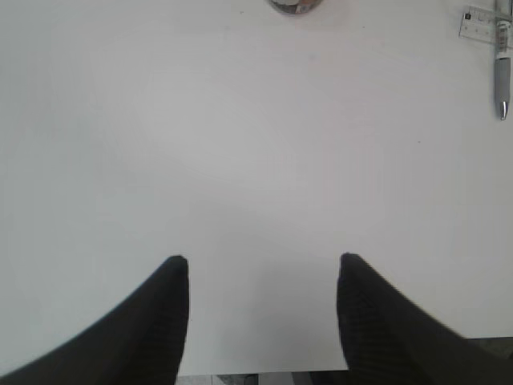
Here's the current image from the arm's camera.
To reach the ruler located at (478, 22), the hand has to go right.
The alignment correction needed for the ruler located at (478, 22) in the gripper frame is 19.8 cm to the right and 7.6 cm up.
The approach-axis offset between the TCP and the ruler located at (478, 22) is 29.2 cm.
